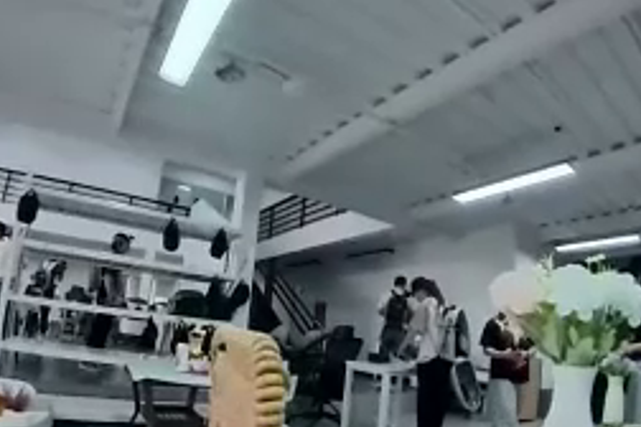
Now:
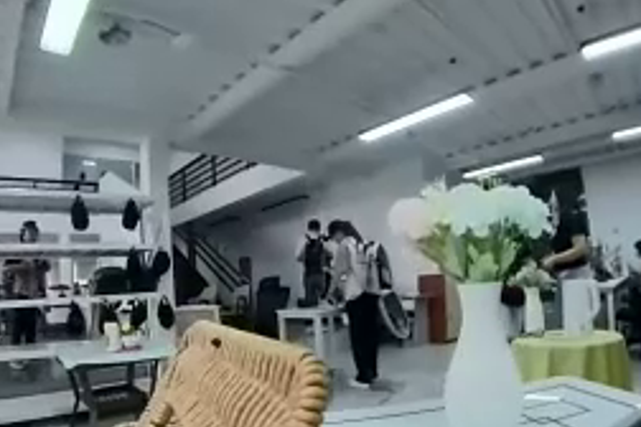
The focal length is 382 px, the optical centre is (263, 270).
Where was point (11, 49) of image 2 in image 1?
[131, 73]
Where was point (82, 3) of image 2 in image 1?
[203, 39]
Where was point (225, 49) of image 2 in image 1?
[331, 97]
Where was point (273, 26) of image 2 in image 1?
[381, 79]
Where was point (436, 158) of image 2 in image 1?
[529, 227]
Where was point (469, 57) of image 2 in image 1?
[573, 126]
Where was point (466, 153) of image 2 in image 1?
[562, 225]
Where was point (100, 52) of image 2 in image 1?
[214, 86]
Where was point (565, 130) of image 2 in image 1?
out of view
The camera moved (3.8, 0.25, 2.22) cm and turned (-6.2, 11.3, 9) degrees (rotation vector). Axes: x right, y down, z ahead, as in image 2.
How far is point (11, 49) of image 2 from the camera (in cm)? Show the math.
In image 1: (131, 73)
Lens distortion: too large to triangulate
Depth ≈ 214.7 cm
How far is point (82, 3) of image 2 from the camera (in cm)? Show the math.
In image 1: (203, 39)
Lens distortion: too large to triangulate
Depth ≈ 166.4 cm
